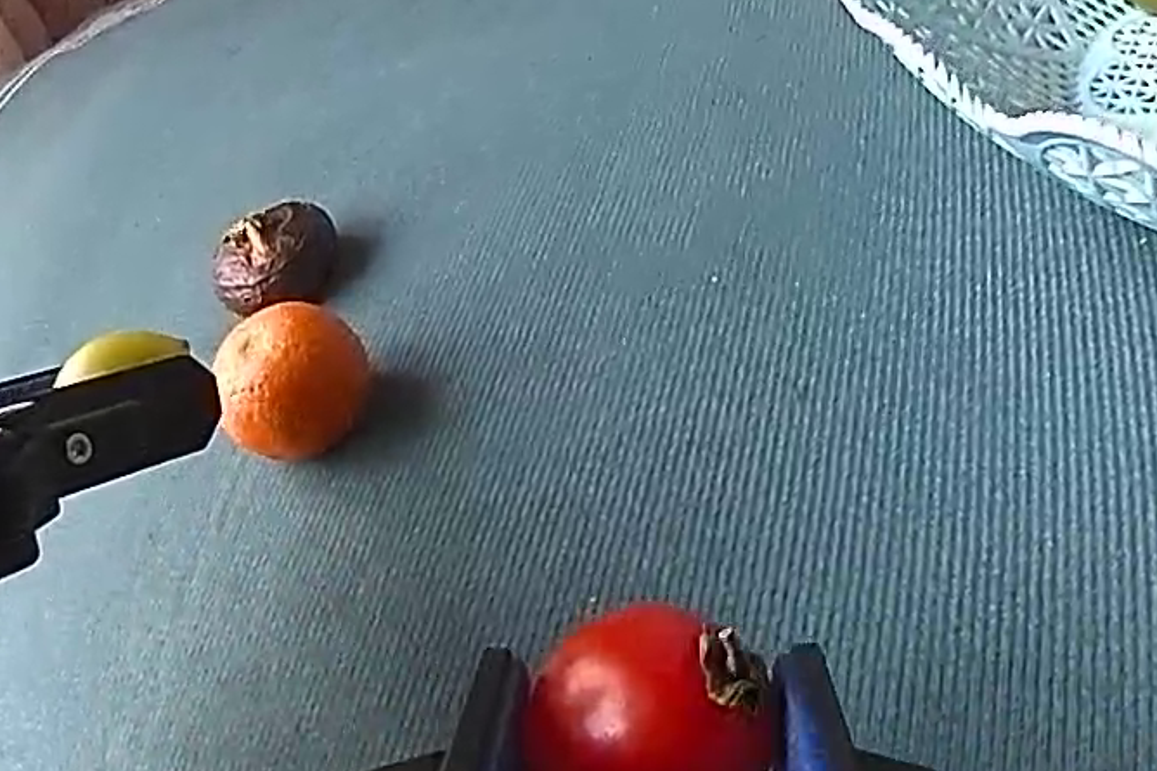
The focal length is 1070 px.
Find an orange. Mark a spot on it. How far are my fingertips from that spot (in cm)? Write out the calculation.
Where the fingertips would meet: pixel (658, 699), depth: about 12.9 cm
Orange: pixel (290, 369), depth: about 23.2 cm
Forward = object depth - fingertip depth = 23.2 - 12.9 = 10.3 cm
Right of the fingertips: about -8.2 cm
Down from the fingertips: about -4.5 cm
Total distance = sqrt(forward^2 + right^2 + down^2) = sqrt(10.3^2 + (-8.2)^2 + (-4.5)^2) = 13.9 cm
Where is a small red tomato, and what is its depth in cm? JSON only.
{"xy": [645, 714], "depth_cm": 10.7}
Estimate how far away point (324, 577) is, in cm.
22.4
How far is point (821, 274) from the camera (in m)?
0.234
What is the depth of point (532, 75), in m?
0.339
